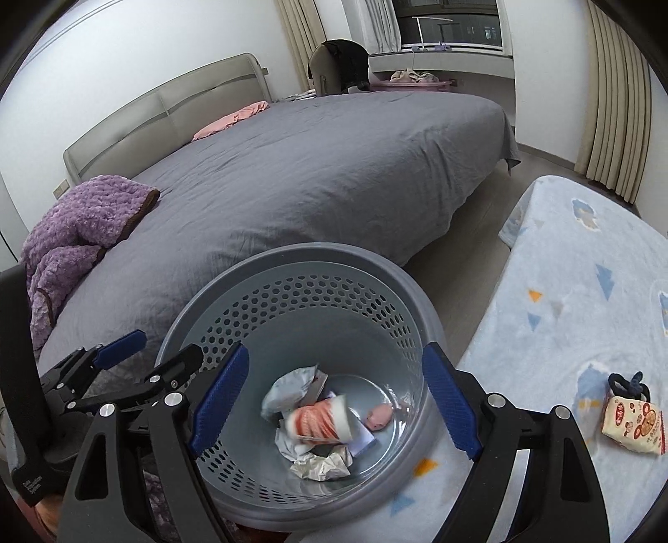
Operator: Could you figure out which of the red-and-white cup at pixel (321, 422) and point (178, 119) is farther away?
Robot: point (178, 119)
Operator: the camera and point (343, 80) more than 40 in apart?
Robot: yep
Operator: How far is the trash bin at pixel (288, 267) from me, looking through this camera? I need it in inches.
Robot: ~11.2 in
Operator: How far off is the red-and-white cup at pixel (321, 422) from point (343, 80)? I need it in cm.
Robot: ~215.3 cm
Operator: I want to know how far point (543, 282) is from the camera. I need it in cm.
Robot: ~19.0 cm
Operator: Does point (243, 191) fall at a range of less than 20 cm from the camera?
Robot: nope
